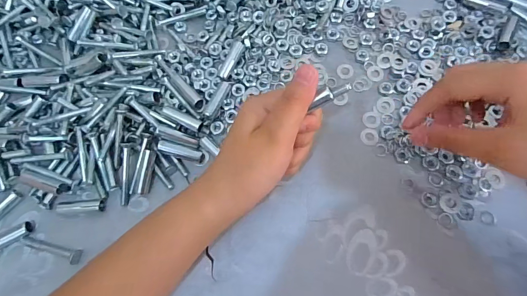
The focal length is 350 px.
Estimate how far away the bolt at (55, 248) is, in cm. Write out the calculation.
Endpoints: (20, 241), (81, 258)
Actual size ≈ 5.4 cm
Size in pixels = sqrt((81 - 20)^2 + (258 - 241)^2) = 63 px
Depth = focal length * actual size / size in pixels = 350 * 5.4 / 63 = 30.0 cm
